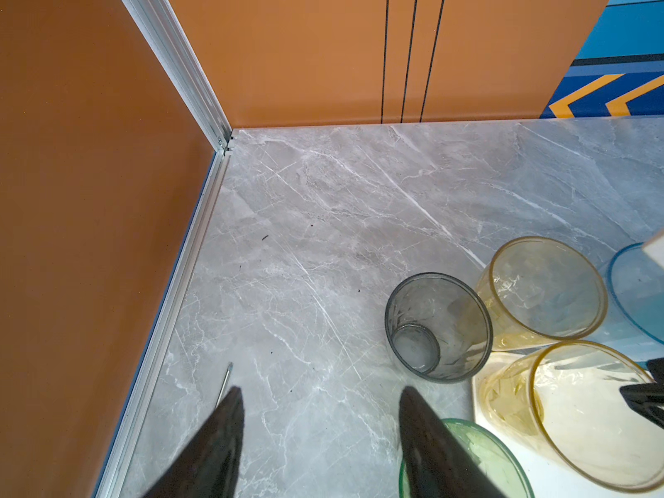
Is pixel (639, 328) in front of pixel (123, 353), as seen from the camera? Yes or no?
Answer: Yes
Taking depth into account, what's the distance between pixel (40, 403) and pixel (320, 179)? (in centimeters) Just the number.
Answer: 44.9
Where along the depth axis is pixel (98, 455), counting from the camera? (in centimeters) Just the number.
Answer: 36.8
Report the depth value at pixel (385, 83). (in centimeters) Just the number.
Answer: 48.2
How much farther away does pixel (320, 179) sit than pixel (14, 399)? (in centimeters) Just the number.
Answer: 21.0
what is distance of pixel (40, 403) to the camera
(in centimeters) Just the number.
Answer: 30.0
Taking depth into account, what's the distance between pixel (385, 83) and pixel (98, 455)? (in centimeters) Just the number.
Answer: 67.6
